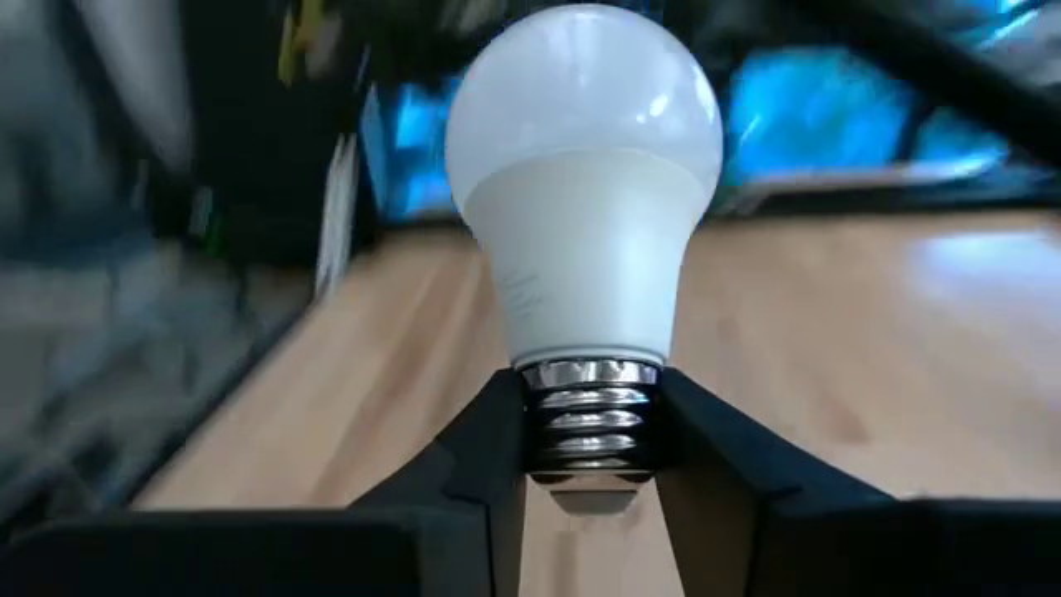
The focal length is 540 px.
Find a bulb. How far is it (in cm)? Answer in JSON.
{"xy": [584, 130], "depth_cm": 9.8}
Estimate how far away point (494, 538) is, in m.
0.065
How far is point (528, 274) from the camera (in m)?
0.102
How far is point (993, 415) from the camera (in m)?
0.320
